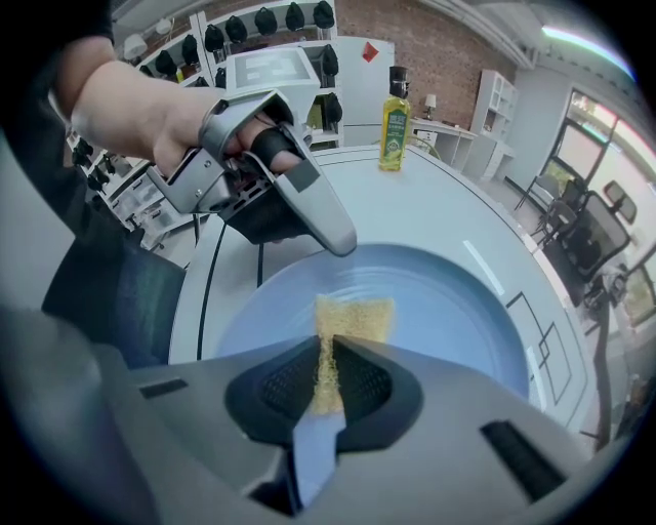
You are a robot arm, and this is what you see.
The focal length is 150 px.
pixel x=194, y=193 or pixel x=298, y=246 in front:
Pixel x=194, y=193.
relative depth pixel x=370, y=216 wrt pixel x=259, y=169:
12.1 cm.
nearest to cam (pixel x=249, y=264|pixel x=356, y=264):
Pixel x=356, y=264.
pixel x=265, y=234 camera depth:
14.9 cm.
true distance pixel x=370, y=216 to pixel x=194, y=193:
21.1 cm.
